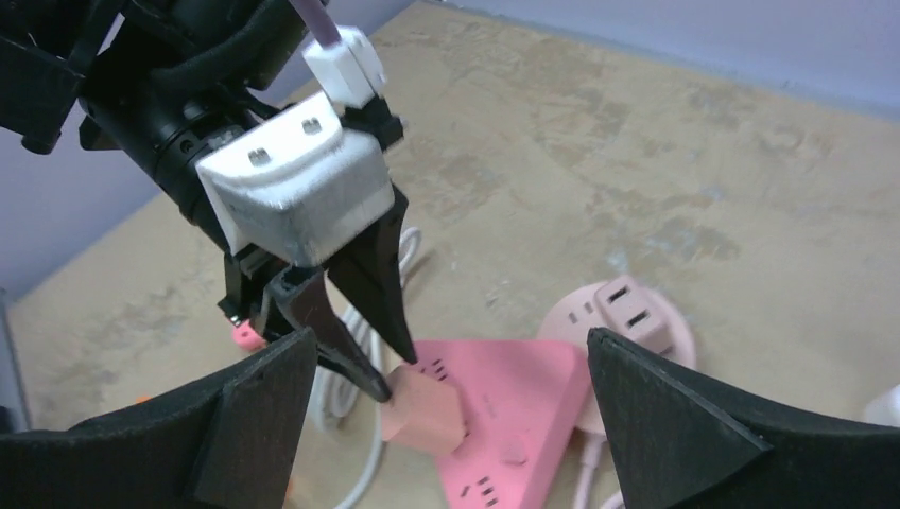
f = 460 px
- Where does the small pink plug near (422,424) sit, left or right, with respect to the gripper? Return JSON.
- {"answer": "left"}
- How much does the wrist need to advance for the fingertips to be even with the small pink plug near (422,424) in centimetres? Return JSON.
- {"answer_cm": 3}
